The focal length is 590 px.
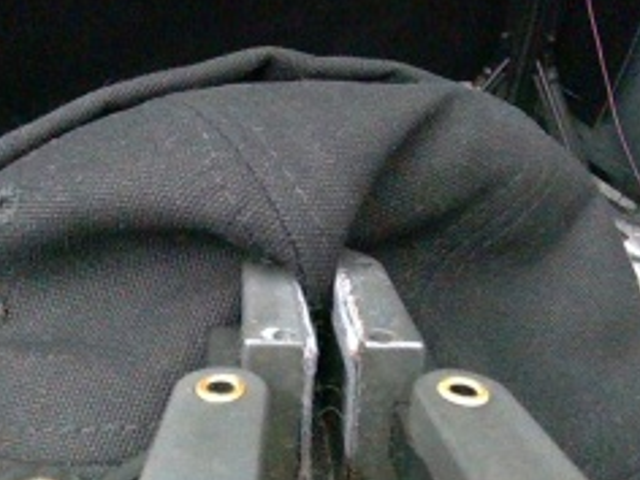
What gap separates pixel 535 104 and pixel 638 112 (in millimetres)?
223

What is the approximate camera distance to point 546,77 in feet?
4.77

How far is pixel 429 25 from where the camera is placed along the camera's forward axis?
4.290 ft

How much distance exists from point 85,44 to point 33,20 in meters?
0.09

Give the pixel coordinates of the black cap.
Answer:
[245, 196]

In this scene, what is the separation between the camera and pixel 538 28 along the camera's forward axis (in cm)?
137.7

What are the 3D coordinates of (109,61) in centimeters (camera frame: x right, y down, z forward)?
(-36.2, -30.9, 98.3)

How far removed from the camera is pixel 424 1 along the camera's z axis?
125.4 cm

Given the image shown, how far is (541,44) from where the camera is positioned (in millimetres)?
1414

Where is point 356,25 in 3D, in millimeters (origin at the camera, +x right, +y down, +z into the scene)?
(70, -430, 1207)

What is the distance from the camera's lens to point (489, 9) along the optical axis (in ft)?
4.47

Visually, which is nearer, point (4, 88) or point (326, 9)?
point (4, 88)

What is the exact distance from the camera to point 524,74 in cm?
145.0

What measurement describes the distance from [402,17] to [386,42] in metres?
0.06

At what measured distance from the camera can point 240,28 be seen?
1.07m

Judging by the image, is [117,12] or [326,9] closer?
[117,12]

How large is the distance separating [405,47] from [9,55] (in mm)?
808

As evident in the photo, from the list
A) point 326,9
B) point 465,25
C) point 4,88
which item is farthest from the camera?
point 465,25
